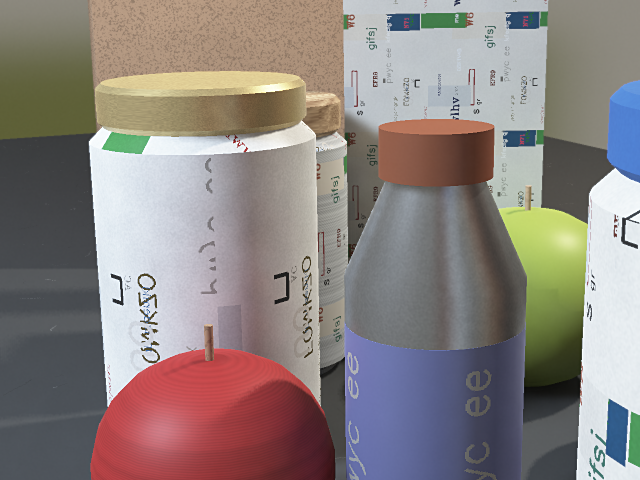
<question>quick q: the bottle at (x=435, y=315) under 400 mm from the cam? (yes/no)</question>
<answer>yes</answer>
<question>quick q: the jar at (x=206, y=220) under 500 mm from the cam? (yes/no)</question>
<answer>yes</answer>
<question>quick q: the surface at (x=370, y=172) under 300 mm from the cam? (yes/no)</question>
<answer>no</answer>
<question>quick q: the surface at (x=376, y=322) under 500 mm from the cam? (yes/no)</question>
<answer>yes</answer>
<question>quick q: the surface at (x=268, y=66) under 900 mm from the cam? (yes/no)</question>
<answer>yes</answer>
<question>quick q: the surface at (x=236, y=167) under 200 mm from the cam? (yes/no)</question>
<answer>no</answer>
